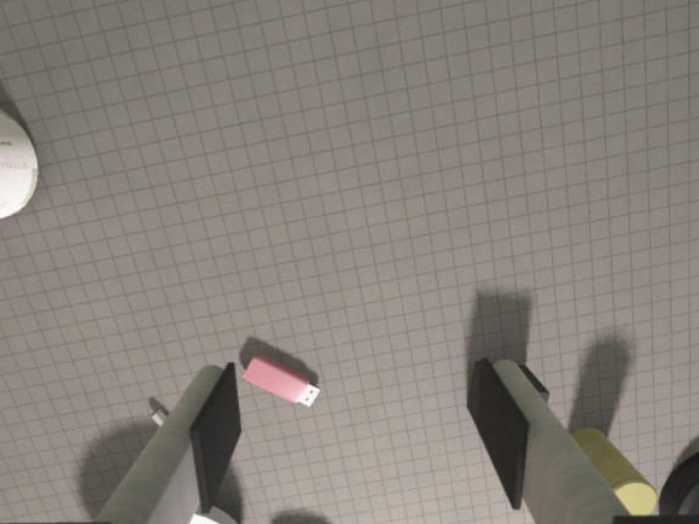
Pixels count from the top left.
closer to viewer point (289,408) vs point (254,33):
point (254,33)
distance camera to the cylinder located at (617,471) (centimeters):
24.8
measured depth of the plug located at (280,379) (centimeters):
26.8
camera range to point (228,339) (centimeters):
27.0
